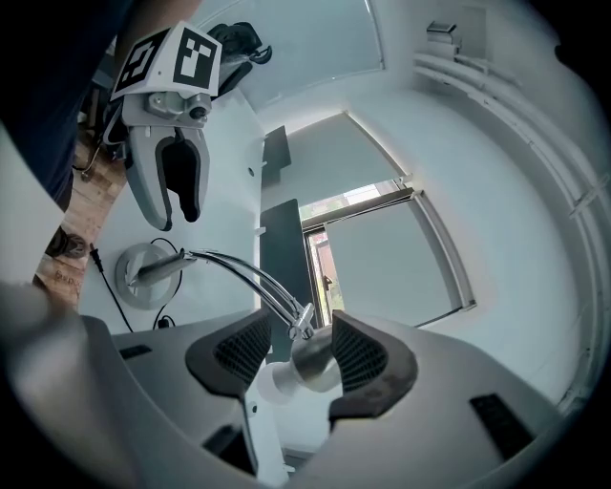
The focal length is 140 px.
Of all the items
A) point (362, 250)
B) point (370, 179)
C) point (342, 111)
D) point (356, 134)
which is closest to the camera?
point (362, 250)

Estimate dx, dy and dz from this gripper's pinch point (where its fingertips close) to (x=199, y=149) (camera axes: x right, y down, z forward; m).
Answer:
(-0.120, -0.165, 0.027)

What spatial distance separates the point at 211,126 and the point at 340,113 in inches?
60.71

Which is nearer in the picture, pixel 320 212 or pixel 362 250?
pixel 362 250

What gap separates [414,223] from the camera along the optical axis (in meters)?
0.720

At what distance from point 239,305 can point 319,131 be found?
168.4 centimetres

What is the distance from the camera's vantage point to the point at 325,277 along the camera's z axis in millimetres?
1119

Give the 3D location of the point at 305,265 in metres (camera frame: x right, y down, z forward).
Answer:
(0.003, 0.099, 0.588)

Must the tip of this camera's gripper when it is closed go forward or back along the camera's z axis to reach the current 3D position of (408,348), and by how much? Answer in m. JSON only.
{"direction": "back", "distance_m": 0.057}

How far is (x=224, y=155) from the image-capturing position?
2.113ft

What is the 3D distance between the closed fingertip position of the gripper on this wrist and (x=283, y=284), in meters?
0.508

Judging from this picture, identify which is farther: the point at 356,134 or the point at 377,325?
the point at 356,134

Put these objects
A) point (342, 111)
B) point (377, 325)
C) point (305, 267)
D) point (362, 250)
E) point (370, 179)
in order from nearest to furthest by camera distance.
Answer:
point (377, 325) → point (305, 267) → point (362, 250) → point (370, 179) → point (342, 111)

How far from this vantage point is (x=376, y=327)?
0.235ft

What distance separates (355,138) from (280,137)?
0.689 m

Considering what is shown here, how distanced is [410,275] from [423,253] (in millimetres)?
148

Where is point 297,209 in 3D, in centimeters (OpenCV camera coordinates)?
(-3.5, -16.5, 72.2)

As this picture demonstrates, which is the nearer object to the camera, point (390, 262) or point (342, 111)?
point (390, 262)

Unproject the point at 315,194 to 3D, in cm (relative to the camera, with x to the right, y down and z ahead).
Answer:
(7.8, -33.2, 97.4)

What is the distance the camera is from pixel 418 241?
678 mm

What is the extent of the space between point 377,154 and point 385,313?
42.91 inches

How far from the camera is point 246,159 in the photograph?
85.9 cm

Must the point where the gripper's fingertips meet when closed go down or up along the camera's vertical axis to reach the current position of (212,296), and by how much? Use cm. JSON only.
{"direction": "down", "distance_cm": 12.3}

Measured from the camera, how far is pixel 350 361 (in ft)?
0.252

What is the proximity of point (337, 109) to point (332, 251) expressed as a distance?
5.686ft

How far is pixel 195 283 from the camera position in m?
0.362

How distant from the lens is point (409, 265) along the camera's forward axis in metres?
0.656
